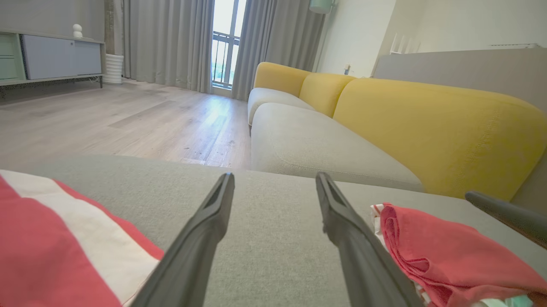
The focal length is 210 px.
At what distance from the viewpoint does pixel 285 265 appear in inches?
8.62

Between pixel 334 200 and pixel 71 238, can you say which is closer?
pixel 334 200

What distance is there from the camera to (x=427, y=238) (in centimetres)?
24.2

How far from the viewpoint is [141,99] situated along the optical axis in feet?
7.263

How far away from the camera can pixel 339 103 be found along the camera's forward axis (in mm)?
1596

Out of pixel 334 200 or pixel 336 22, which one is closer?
pixel 334 200

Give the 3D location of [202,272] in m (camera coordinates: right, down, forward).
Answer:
(-0.022, 0.034, 0.064)

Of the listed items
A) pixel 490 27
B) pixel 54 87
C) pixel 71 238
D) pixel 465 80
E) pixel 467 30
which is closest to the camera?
pixel 71 238

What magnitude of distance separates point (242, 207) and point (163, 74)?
374.8 centimetres

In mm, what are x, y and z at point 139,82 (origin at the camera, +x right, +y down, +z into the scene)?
(-2027, -1225, 3098)

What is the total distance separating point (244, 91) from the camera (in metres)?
3.508

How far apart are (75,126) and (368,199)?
1713 mm

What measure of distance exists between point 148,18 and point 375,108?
351.6 cm

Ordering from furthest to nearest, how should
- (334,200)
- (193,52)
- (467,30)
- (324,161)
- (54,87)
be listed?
(193,52), (54,87), (467,30), (324,161), (334,200)

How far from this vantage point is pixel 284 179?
0.423 metres

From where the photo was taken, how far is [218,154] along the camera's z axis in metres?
1.354

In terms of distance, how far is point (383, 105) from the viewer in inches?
42.30

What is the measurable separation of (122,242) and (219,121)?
1.976m

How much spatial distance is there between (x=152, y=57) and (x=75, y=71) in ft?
4.950

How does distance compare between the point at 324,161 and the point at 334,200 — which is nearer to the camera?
the point at 334,200

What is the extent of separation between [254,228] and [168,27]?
12.564ft

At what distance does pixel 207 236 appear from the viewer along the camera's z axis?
7.1 cm

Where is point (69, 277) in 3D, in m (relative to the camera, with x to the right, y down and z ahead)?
(-0.163, 0.092, 0.156)
